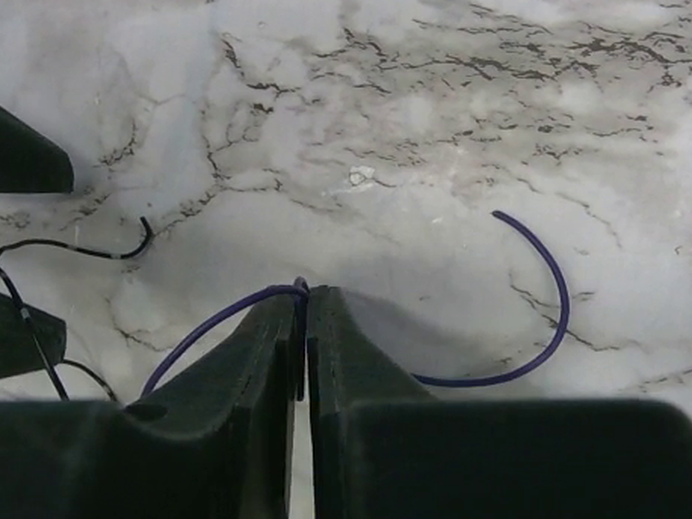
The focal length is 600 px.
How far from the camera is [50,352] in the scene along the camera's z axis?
136mm

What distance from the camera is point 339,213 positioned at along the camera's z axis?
0.550ft

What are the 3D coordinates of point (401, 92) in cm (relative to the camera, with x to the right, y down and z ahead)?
(1.5, -4.6, 16.2)

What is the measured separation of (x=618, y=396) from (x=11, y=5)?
0.778ft

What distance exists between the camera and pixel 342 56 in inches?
6.58

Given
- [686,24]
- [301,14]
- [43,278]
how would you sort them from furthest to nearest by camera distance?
[43,278] → [301,14] → [686,24]

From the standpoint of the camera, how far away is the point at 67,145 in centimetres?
20.0

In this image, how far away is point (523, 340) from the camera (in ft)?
0.50

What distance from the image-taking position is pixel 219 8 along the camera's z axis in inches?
7.10

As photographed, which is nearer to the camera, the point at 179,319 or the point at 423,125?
the point at 423,125

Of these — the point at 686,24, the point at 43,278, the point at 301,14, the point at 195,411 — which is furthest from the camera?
the point at 43,278

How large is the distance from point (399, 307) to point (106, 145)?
112 mm

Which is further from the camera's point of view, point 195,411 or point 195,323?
point 195,323

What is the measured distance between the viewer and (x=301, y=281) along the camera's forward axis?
0.559 feet

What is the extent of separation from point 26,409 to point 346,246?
135 mm

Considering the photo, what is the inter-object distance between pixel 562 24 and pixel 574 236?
54 mm

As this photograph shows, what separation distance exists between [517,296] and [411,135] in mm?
51

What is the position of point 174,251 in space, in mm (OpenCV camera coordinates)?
(-54, -3, 186)

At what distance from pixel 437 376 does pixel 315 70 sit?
9.3cm

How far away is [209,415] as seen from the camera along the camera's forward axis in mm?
71

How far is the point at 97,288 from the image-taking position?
0.641ft

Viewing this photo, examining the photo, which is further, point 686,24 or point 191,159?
point 191,159

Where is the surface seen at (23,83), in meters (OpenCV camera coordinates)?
(-0.117, -0.064, 0.207)
